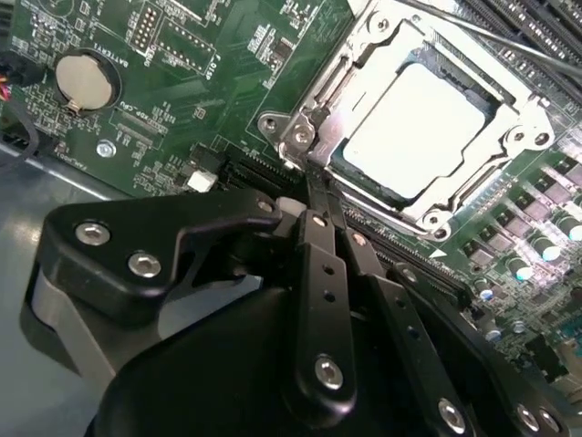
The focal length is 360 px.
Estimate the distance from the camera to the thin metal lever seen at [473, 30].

Somewhere near 4.8 in.

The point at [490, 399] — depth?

The depth is 3.2 in.

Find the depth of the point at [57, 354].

Approximately 3.0 in.

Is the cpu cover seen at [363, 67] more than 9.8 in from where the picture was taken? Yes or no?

no

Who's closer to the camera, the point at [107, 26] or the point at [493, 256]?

Going with the point at [107, 26].

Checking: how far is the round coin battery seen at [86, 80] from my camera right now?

That's 5.1 in.

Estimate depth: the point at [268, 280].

About 4.4 in.

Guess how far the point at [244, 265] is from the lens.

Looks like 4.3 in.

